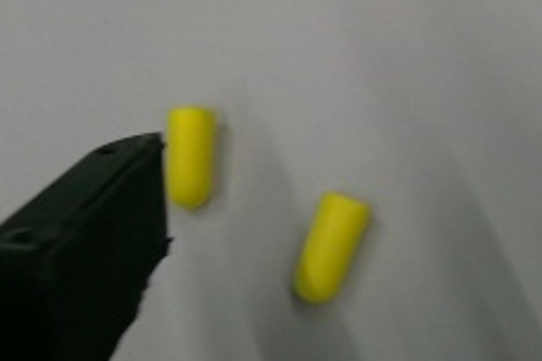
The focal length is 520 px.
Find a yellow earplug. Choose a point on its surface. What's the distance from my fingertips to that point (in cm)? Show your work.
Where the fingertips would meet: at (370, 148), depth ≈ 11.2 cm
Yellow earplug: at (336, 231), depth ≈ 12.1 cm
Ahead = object depth − fingertip depth = 12.1 − 11.2 = 0.9 cm
Right of the fingertips ≈ -0.7 cm
Down from the fingertips ≈ 2.0 cm
Distance = √(ahead² + right² + down²) = √(0.9² + (-0.7)² + 2.0²) = 2.3 cm
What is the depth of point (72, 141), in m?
0.14
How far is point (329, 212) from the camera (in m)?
0.12
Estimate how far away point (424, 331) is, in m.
0.12
